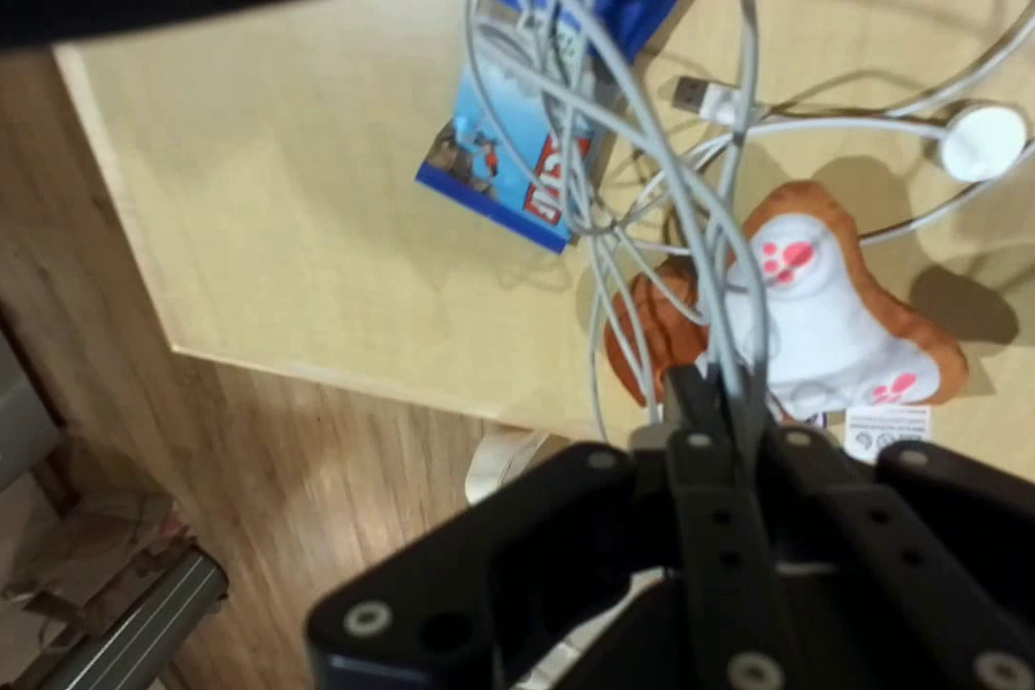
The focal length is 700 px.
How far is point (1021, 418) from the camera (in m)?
0.33
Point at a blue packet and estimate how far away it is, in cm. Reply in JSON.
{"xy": [521, 141], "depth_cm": 28.7}
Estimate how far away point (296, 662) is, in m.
0.08
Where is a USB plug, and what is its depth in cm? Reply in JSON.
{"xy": [721, 103], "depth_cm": 27.5}
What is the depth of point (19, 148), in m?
1.55
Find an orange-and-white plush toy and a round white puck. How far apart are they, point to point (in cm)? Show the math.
Orange-and-white plush toy: at (820, 307), depth ≈ 25.3 cm
Round white puck: at (982, 142), depth ≈ 25.7 cm
Difference in the image plane ≈ 8.6 cm
Depth difference = 25.7 - 25.3 = 0.4 cm
Distance = √(difference in the image plane² + depth difference²) = √(8.6² + 0.4²) = 8.6 cm
